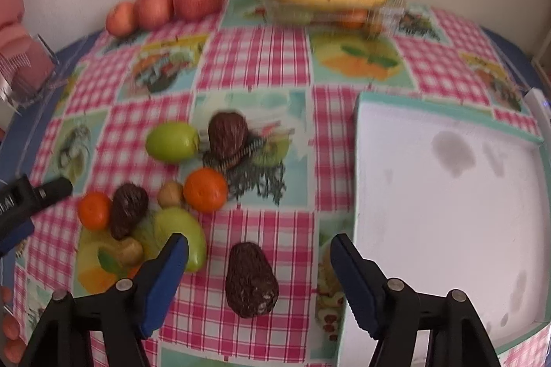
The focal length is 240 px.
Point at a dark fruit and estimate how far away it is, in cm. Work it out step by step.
Pixel: (226, 127)
Endpoints: (227, 112), (229, 158)
Size in the image = sqrt((229 - 227)**2 + (158 - 112)**2) = 46 px
Physical size ~ 3.9 cm
Distance from the camera = focal length * physical size / size in the image = 240 * 3.9 / 46 = 20.3 cm
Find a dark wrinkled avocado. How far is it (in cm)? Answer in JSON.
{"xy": [250, 278], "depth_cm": 14.7}
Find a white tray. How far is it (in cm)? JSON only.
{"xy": [456, 198], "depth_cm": 16.0}
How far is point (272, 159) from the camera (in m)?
0.205
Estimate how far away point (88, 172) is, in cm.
23.3
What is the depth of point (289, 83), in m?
0.227
